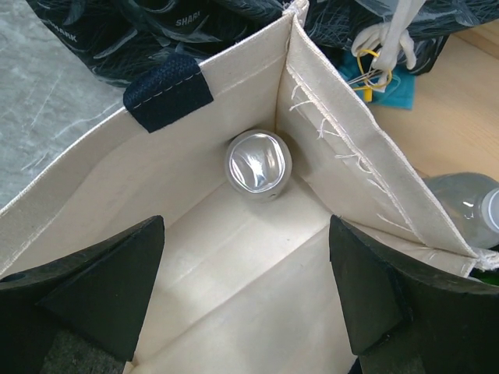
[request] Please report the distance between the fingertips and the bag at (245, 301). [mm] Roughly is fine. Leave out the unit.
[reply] 228
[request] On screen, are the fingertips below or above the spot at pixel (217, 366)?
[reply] above
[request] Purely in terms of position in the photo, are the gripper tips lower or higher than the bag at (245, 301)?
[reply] higher
